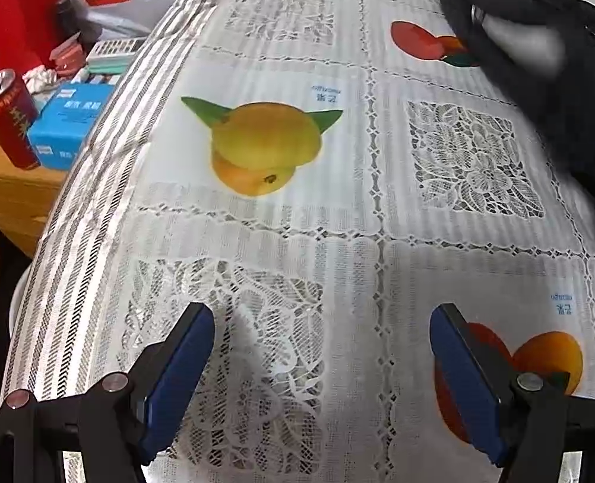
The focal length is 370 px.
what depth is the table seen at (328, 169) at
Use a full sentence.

The z-distance from the camera to the table seen at (328, 169) is 16.8 cm.

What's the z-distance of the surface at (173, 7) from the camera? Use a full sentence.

The z-distance from the camera to the surface at (173, 7) is 23.3 cm.

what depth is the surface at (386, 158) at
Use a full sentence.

The surface at (386, 158) appears at a camera distance of 17.6 cm.

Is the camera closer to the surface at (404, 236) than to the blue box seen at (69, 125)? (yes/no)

yes

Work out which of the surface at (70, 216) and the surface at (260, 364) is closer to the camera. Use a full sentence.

In the depth comparison of the surface at (70, 216) and the surface at (260, 364), the closer one is the surface at (260, 364).

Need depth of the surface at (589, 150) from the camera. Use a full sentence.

Judging by eye, the surface at (589, 150) is 15.6 cm from the camera.

